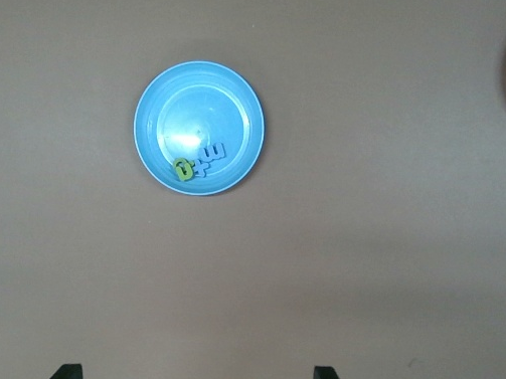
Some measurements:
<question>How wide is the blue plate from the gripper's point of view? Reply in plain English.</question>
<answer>I'd put it at 19.8 centimetres.</answer>
